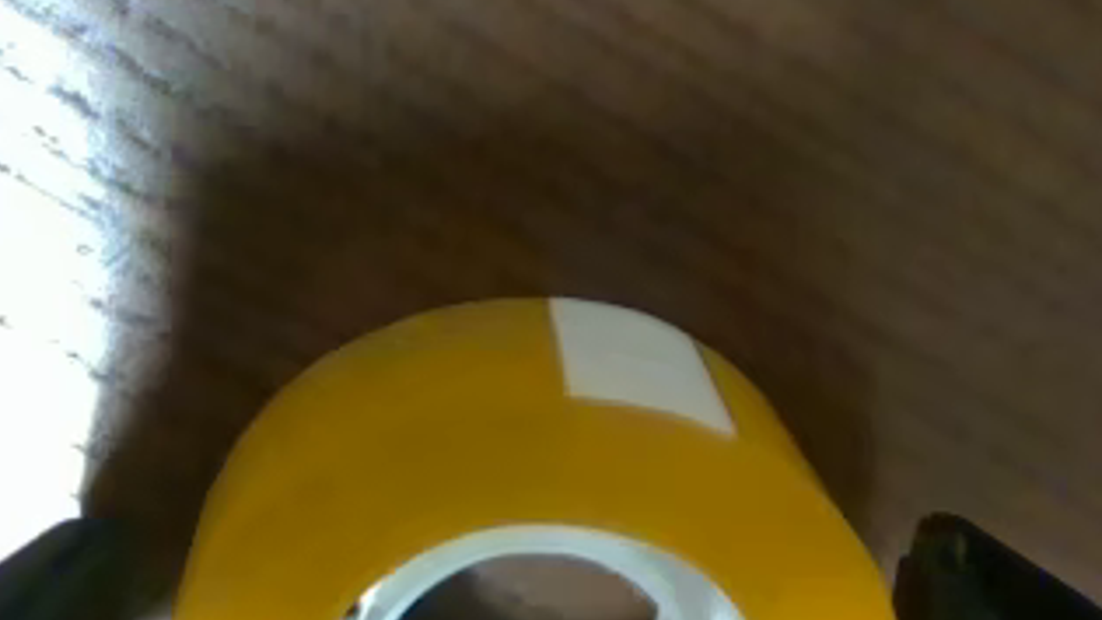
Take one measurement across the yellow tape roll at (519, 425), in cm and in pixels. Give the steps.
Real span ≈ 4.8 cm
Edge pixels: (190, 563), (869, 563)
Span in the image = 869 - 190 = 679 px
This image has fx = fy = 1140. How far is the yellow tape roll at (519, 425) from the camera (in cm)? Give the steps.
Depth = focal length * real span / span in the image = 1140 * 4.8 / 679 = 8.1 cm
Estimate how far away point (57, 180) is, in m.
0.09
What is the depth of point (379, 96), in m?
0.09
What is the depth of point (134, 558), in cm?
9.8
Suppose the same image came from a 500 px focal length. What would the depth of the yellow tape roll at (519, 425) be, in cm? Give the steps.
Depth = focal length * real span / span in the image = 500 * 4.8 / 679 = 3.5 cm
